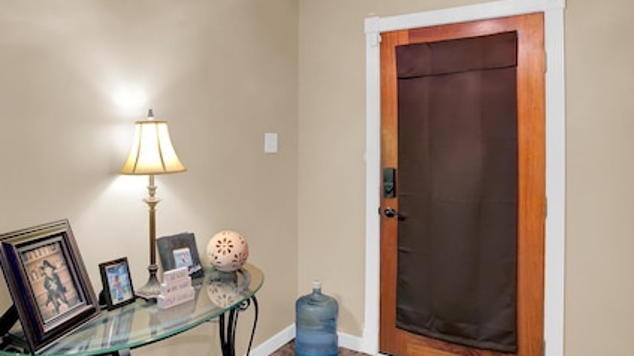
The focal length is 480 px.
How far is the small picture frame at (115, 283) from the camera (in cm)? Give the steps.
Opposite edges: (109, 260), (119, 306)
Real size: about 18.0 cm
Size in pixels = sqrt((119 - 109)^2 + (306 - 260)^2) = 47 px
Distance = focal length * real size / size in pixels = 480 * 18.0 / 47 = 183.8 cm
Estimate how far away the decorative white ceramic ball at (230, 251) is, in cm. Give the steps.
Opposite edges: (206, 251), (248, 251)
Real size: about 19.3 cm
Size in pixels = 248 - 206 = 42 px
Distance = focal length * real size / size in pixels = 480 * 19.3 / 42 = 220.6 cm
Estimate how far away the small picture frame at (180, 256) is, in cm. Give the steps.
Opposite edges: (183, 232), (193, 278)
Real size: about 21.5 cm
Size in pixels = sqrt((193 - 183)^2 + (278 - 232)^2) = 47 px
Distance = focal length * real size / size in pixels = 480 * 21.5 / 47 = 219.6 cm
